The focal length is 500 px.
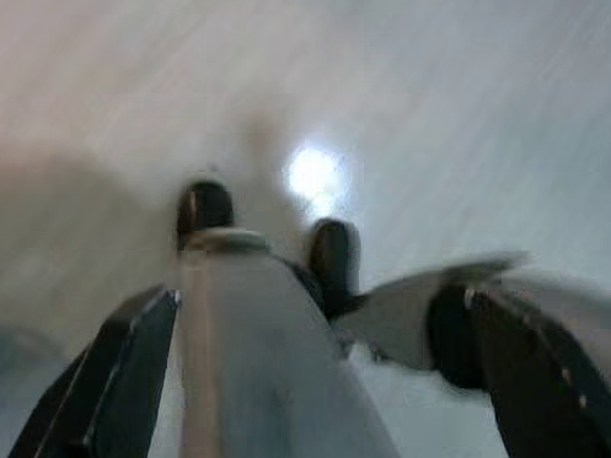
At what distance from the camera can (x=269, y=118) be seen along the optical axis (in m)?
0.640

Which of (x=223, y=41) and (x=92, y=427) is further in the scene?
(x=223, y=41)

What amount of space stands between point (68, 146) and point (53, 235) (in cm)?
10.7

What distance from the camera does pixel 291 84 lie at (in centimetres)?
63.6

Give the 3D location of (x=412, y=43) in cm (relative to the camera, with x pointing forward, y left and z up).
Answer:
(67.9, -14.4, 25.2)

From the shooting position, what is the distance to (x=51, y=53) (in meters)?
0.561

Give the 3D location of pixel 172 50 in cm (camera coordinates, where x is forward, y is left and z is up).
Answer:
(58.5, 15.8, 21.2)

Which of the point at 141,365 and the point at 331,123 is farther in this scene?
the point at 331,123

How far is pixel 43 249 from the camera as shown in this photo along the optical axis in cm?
58.0

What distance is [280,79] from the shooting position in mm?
628

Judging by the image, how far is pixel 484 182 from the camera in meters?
0.750

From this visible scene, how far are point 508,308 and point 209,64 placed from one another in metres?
0.573

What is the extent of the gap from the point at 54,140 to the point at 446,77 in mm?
521

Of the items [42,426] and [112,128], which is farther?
[112,128]

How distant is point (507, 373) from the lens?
9.7 cm

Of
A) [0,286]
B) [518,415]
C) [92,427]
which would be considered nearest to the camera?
[92,427]

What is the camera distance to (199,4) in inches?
22.85

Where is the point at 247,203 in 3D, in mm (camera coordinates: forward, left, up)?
(635, 74, 33)

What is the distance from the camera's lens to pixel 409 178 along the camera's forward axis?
704 mm

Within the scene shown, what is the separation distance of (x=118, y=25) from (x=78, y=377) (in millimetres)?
582

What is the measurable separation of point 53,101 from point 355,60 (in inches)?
14.78

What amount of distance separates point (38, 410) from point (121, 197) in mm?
573

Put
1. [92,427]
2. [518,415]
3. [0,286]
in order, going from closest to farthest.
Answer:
[92,427] → [518,415] → [0,286]
